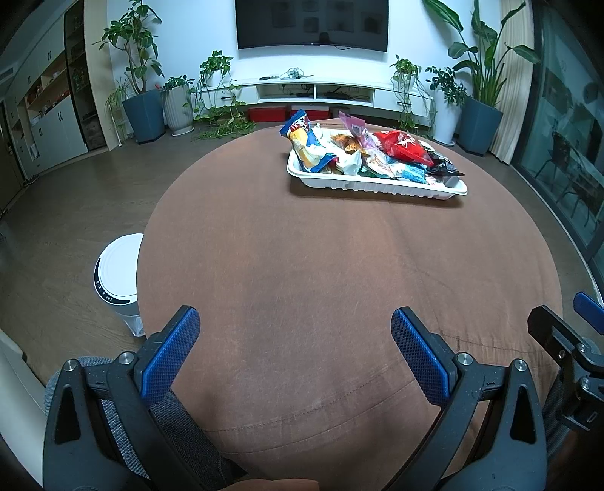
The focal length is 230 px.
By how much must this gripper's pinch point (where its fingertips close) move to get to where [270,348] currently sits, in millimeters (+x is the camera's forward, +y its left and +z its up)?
(69, 23, -59)

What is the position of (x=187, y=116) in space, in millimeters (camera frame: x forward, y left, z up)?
(2027, 1150, 1354)

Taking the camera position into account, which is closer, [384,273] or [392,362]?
[392,362]

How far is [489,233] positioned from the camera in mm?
308

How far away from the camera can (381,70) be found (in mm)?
1785

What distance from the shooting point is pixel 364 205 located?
1.103 ft

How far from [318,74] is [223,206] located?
2.29 m

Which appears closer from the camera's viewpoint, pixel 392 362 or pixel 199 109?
pixel 392 362

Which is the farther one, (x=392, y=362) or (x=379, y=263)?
(x=379, y=263)

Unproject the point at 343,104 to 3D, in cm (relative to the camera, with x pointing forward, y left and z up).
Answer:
(202.2, -46.8, 140.2)

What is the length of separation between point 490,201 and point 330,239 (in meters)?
0.39

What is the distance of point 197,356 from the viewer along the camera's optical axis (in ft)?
0.62

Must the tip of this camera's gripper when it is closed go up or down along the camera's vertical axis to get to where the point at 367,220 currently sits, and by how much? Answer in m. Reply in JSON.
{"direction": "up", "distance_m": 0.069}

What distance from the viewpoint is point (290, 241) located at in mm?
293

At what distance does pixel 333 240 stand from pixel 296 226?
0.05 metres

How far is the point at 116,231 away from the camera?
1.21 m

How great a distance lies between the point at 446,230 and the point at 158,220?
0.45 meters

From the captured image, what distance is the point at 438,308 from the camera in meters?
0.22

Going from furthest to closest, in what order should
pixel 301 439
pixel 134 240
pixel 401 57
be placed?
pixel 401 57 → pixel 134 240 → pixel 301 439

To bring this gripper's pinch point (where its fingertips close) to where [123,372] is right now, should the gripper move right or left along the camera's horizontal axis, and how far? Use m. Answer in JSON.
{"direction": "left", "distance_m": 0.056}

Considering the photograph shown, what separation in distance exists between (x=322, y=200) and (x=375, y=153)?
14.1 cm

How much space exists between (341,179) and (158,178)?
5.865ft

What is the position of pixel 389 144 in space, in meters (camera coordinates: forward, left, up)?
(0.385, -0.173, 0.186)

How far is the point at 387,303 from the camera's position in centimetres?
23.0

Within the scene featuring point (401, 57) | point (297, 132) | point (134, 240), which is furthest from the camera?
point (401, 57)

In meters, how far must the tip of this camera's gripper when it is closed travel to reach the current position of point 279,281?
0.12

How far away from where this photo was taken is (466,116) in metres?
1.75
